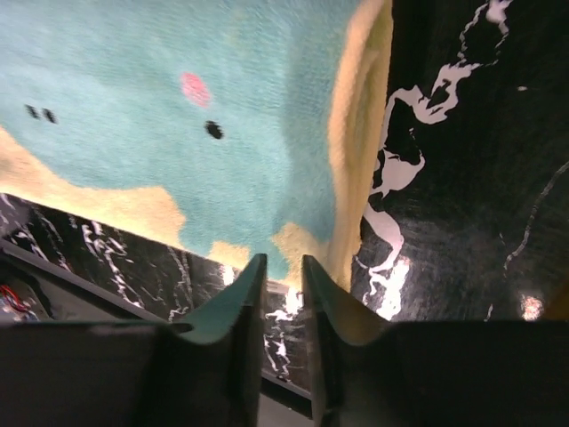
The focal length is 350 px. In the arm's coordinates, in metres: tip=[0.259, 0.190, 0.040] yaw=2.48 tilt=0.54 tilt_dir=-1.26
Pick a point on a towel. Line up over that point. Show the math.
Towel: pixel (208, 128)
Going straight down, the gripper lands at: (295, 247)
Error right in the image ≈ -0.042 m
Error up in the image ≈ 0.049 m
Image right, in the arm's axes = (cos(yaw), sin(yaw)) = (cos(2.48), sin(2.48)) = (-0.789, 0.614)
Image up, in the arm's axes = (-sin(yaw), cos(yaw)) = (-0.614, -0.789)
Move = error right × image right + error up × image up = -0.042 × (-0.789, 0.614) + 0.049 × (-0.614, -0.789) = (0.003, -0.064) m
Goal = tip + move = (0.259, 0.190) + (0.003, -0.064) = (0.262, 0.126) m
Distance to move = √(0.003² + (-0.064)²) = 0.064 m
Lined up before the move (within 0.02 m)? 0.064 ≥ 0.02, so no
